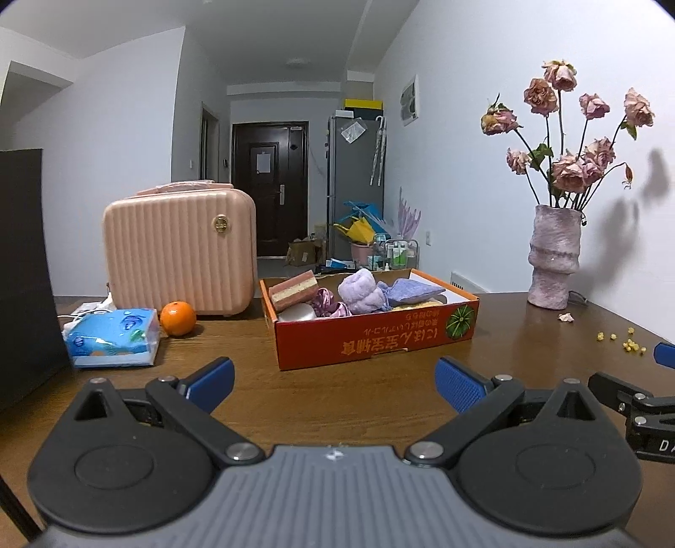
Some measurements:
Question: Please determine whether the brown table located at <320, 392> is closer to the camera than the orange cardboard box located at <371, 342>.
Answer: yes

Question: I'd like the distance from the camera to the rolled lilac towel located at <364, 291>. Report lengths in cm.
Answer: Around 45.4 cm.

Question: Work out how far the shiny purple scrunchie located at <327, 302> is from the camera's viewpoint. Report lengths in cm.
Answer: 52.6 cm, roughly.

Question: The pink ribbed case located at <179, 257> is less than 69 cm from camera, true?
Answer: yes

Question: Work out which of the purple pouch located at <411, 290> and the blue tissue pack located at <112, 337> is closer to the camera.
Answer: Going with the blue tissue pack.

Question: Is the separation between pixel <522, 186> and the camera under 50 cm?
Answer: no

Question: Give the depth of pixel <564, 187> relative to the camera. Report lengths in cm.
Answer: I'd estimate 45.6 cm.

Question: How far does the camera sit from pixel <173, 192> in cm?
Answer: Roughly 50.6 cm from the viewpoint.

